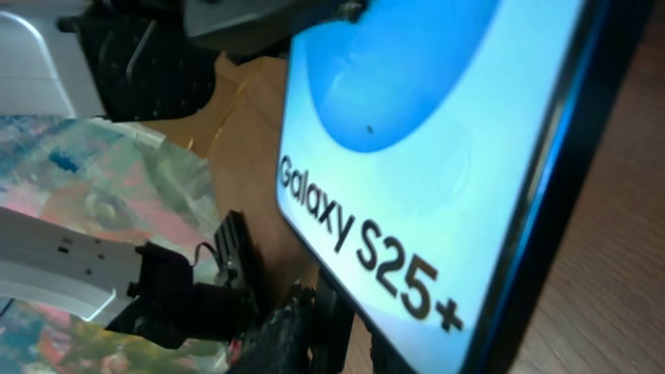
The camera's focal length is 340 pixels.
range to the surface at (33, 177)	75.9 cm
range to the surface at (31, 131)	71.3 cm
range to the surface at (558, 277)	20.5 cm
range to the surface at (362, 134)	5.8 cm
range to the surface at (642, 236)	18.3 cm
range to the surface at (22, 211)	78.3 cm
